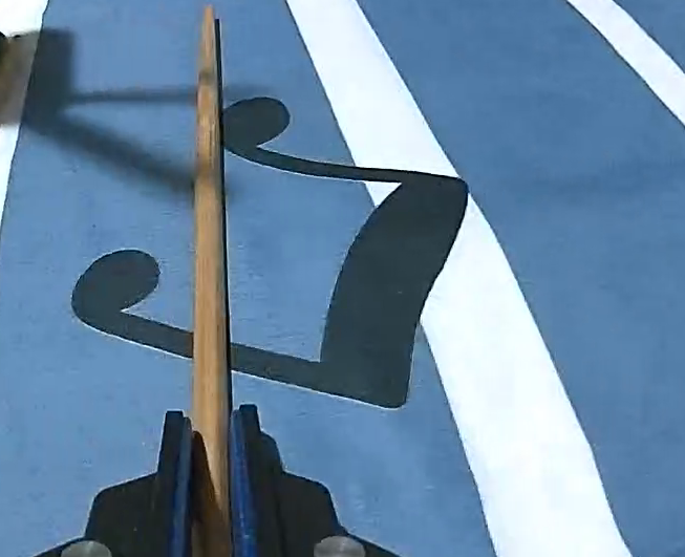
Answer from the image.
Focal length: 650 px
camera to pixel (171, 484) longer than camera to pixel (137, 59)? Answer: No.
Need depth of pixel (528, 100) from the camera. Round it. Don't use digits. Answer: Twenty-one centimetres.
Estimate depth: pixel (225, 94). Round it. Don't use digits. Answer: Twenty centimetres.
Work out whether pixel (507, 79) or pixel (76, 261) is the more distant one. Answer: Pixel (507, 79).
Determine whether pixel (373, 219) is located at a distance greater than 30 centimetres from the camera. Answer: No.
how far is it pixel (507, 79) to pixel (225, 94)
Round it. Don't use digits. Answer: Ten centimetres.
